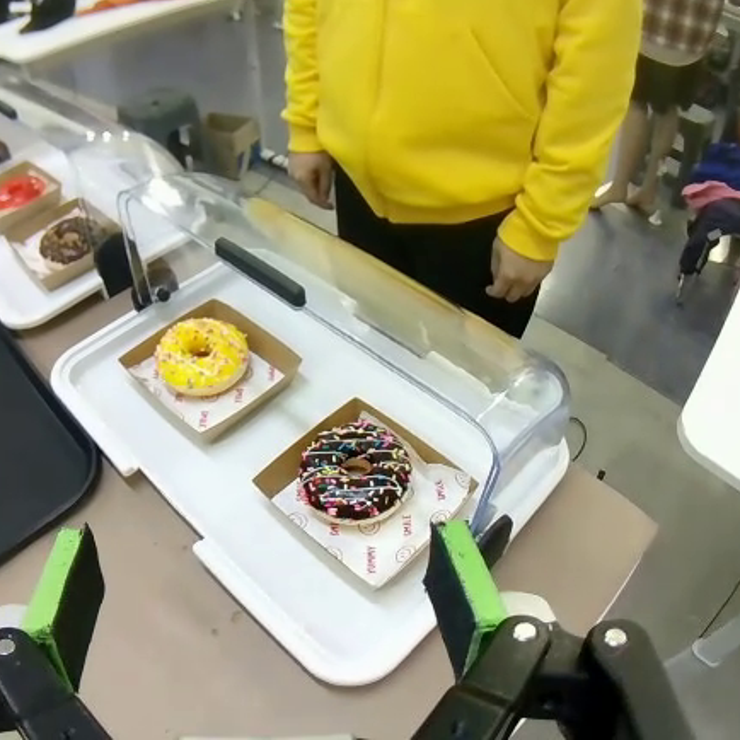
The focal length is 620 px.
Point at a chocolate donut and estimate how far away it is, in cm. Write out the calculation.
Location: (357, 468)
Opposite edges: (302, 490), (407, 455)
Size in pixels = √((407 - 302)² + (490 - 455)²) = 111 px
Actual size ≈ 9.2 cm
Distance from the camera = focal length · actual size / size in pixels = 620 · 9.2 / 111 = 51.4 cm
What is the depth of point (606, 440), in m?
1.473
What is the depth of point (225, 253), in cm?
45.3
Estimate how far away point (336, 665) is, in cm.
39.2
